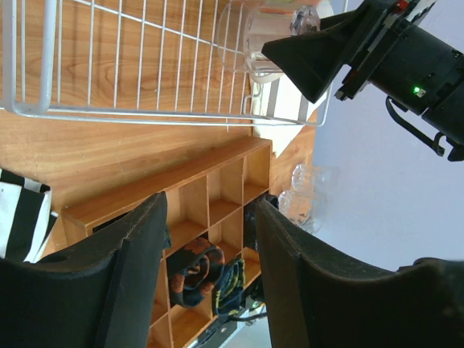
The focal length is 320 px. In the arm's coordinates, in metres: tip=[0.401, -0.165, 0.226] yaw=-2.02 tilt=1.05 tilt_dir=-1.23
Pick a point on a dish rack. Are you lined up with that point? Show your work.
Dish rack: pixel (89, 59)
Spot straight below the gripper: (31, 148)
Gap right in the image ≈ 0.061 m
Gap up in the image ≈ 0.081 m
Image right, in the arm's axes = (cos(yaw), sin(yaw)) = (cos(-2.02), sin(-2.02)) = (-0.434, -0.901)
Image up, in the arm's axes = (-sin(yaw), cos(yaw)) = (0.901, -0.434)
Move = gap right · image right + gap up · image up = 0.061 · (-0.434, -0.901) + 0.081 · (0.901, -0.434) = (0.047, -0.090) m
Target = tip + move = (0.401, -0.165) + (0.047, -0.090) = (0.448, -0.255) m
Length of the move = √(0.047² + (-0.090)²) = 0.102 m
Lined up (within 0.02 m)? 0.102 ≥ 0.02, so no
